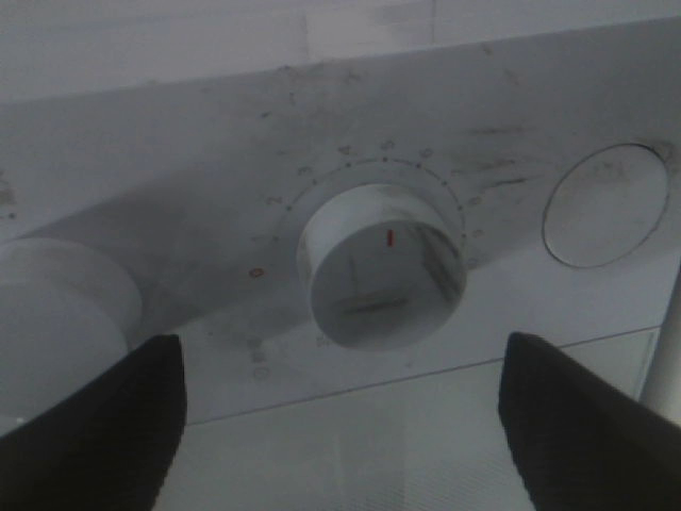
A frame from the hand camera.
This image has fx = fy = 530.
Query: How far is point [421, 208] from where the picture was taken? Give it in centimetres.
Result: It's about 12 cm away.
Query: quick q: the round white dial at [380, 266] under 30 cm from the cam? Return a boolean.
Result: true
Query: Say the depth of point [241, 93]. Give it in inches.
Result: Maybe 4 in.
